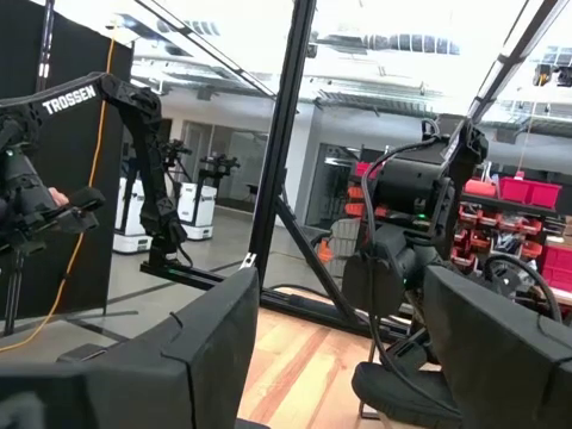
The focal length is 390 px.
Prompt: How far off is the point at (518, 33) from the point at (391, 39), in feet? Round it. Tell me briefly.
Response: Best guess: 5 feet.

Prompt: What's the camera depth reading for the point at (324, 299), in feet? Round it. Tell me briefly.
Response: Somewhere near 3 feet.

Prompt: From the viewpoint of this shot, is the point at (391, 39) under 30 feet away? Answer yes or no.
Response: Yes

Prompt: How much distance lies between the point at (462, 362) and the point at (476, 29), point to point, in feet? Round it. Tell me briefly.
Response: It comes to 14 feet.

Prompt: Can you tell if the point at (518, 33) is more than 3 feet away from the camera? Answer yes or no.
Response: Yes

Prompt: Tell me: the point at (547, 60) or the point at (349, 225), which is nearer the camera? Tell me briefly.
Response: The point at (349, 225) is closest.

Prompt: How far away does the point at (476, 29) sit from the point where this was shot, in feet? Round it. Tell me briefly.
Response: About 11 feet from the camera.

